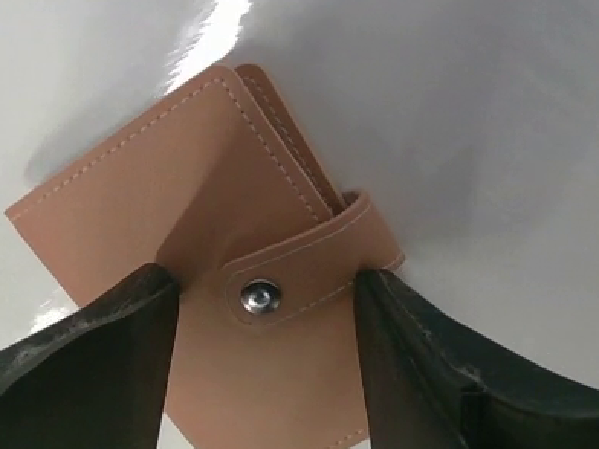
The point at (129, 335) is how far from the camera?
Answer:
103 mm
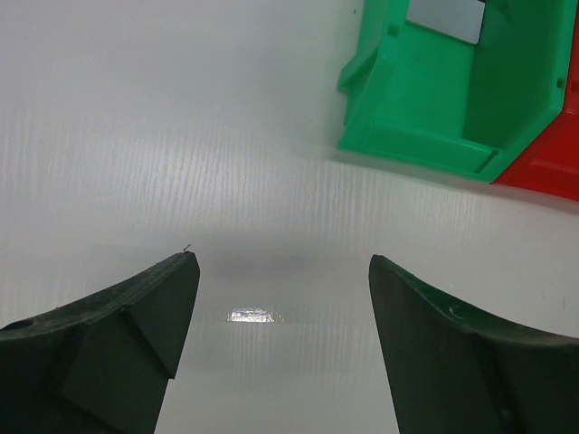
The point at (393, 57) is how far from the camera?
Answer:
184 mm
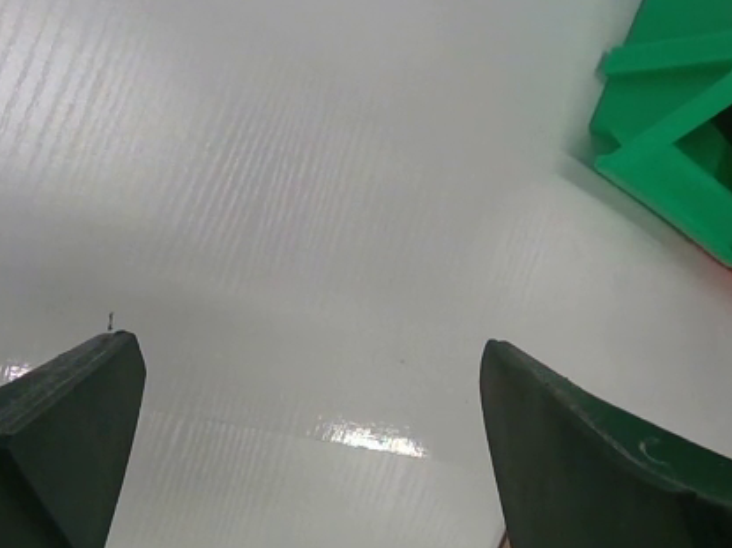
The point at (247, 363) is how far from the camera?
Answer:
269 mm
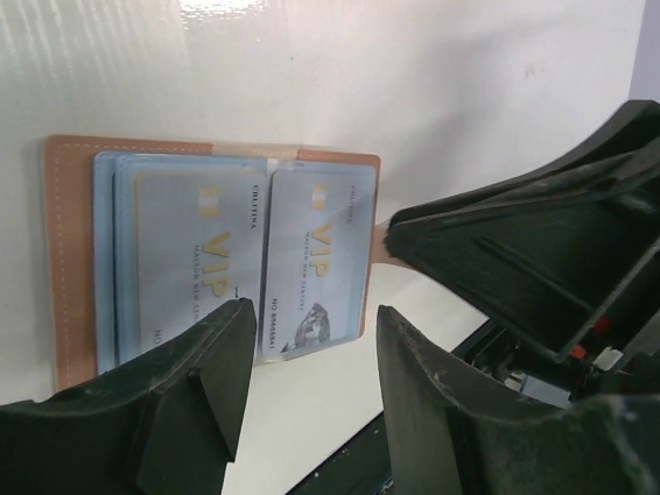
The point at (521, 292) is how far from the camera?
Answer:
184 mm
